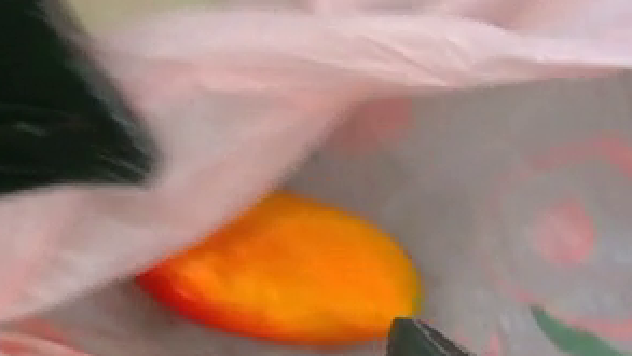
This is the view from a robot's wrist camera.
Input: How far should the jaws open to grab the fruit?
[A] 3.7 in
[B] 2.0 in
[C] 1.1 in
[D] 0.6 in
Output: B
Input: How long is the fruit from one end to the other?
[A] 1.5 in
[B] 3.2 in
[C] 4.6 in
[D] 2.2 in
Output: B
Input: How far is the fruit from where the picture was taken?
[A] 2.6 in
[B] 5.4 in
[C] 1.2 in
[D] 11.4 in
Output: D
